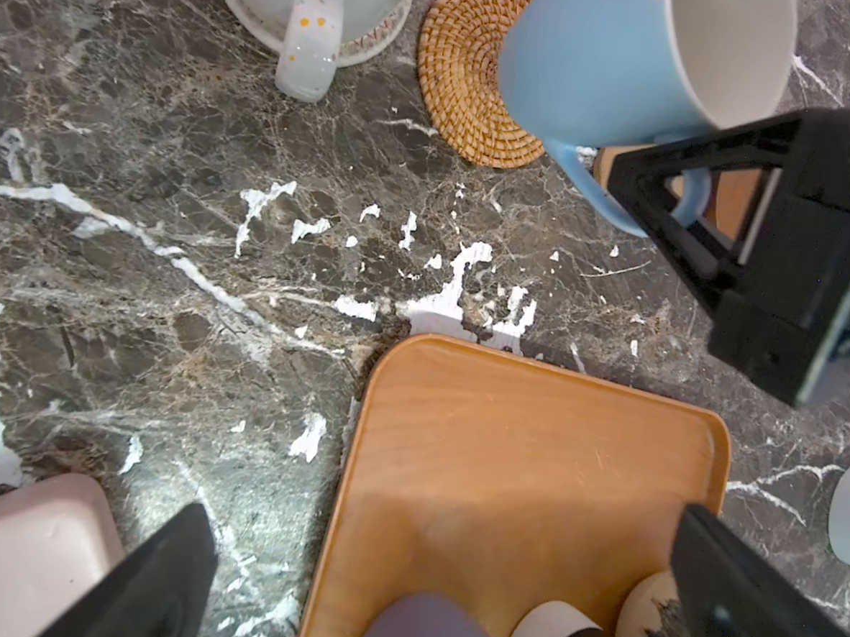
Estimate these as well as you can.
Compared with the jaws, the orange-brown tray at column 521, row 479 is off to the right.
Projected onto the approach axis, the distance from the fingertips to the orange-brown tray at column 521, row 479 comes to 155mm.
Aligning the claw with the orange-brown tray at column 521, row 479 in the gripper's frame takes 56mm to the right and 171mm down.
